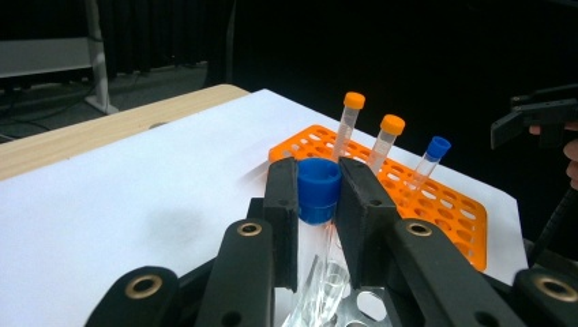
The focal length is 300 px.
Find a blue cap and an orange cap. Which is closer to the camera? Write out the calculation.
Blue cap: pixel (318, 169), depth ≈ 10.5 cm
Orange cap: pixel (353, 101), depth ≈ 31.3 cm
Depths: 10.5 < 31.3
Answer: blue cap
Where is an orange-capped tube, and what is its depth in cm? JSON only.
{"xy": [391, 126], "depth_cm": 27.8}
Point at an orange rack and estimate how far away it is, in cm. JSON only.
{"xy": [440, 206], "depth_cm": 32.8}
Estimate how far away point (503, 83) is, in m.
0.973
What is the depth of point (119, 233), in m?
0.262
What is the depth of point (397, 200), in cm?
31.7
